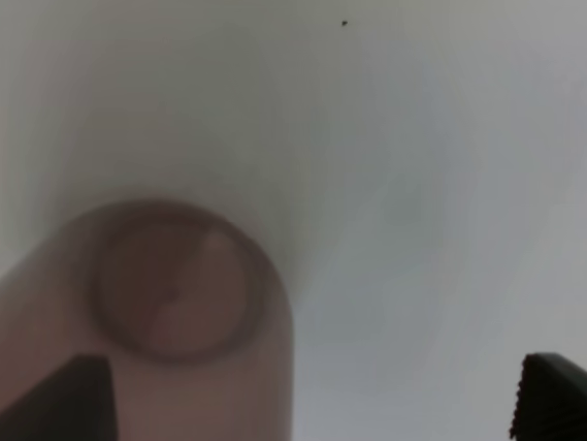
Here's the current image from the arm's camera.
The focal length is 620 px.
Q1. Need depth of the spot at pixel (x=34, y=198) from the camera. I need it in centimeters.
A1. 15.8 centimeters

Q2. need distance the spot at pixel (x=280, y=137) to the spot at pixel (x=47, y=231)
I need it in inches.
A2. 2.6 inches

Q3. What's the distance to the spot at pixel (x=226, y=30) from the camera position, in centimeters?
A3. 14.1 centimeters

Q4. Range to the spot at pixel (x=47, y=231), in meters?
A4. 0.162 meters

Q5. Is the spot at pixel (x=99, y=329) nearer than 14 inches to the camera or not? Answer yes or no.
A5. Yes

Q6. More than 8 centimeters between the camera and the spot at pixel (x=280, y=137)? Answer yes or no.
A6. Yes

